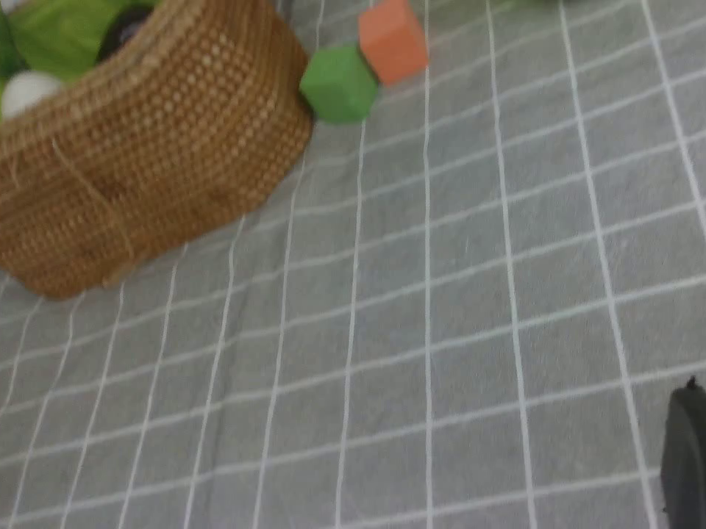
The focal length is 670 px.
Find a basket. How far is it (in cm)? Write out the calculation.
Position in the image: (135, 147)
Opposite edges: (83, 76), (198, 236)
Span in the image = √((198 - 83)² + (236 - 76)²) = 197 px
Physical span ≈ 13.0 cm
Distance = focal length · physical span / span in the image = 670 · 13.0 / 197 = 44.2 cm
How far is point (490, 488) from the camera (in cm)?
29.7
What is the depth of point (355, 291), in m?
0.393
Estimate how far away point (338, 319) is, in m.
0.388
